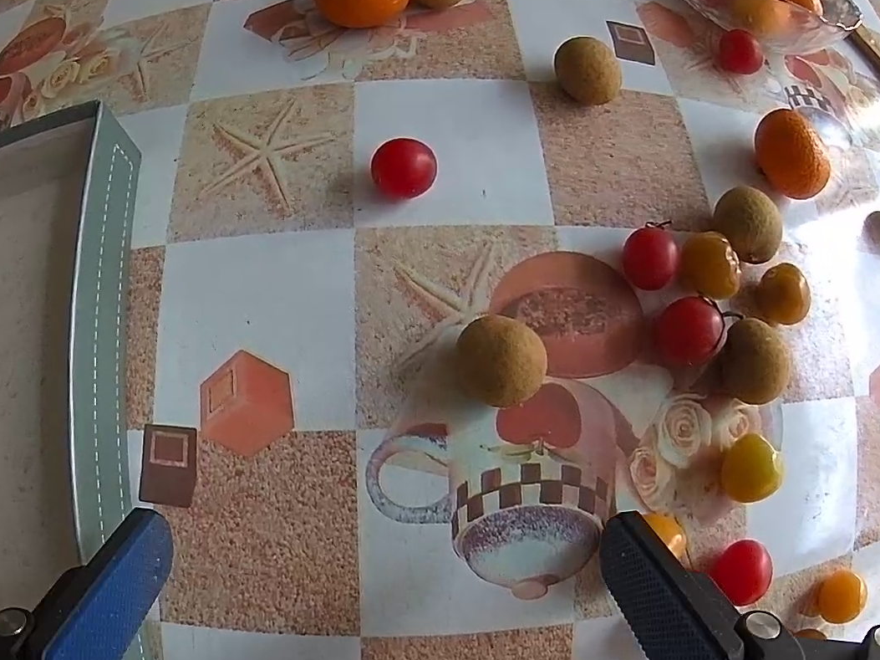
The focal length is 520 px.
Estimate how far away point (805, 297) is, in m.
0.135
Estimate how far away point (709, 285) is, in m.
0.140
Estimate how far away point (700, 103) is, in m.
0.168
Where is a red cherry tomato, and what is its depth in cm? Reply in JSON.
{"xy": [404, 169], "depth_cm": 14.9}
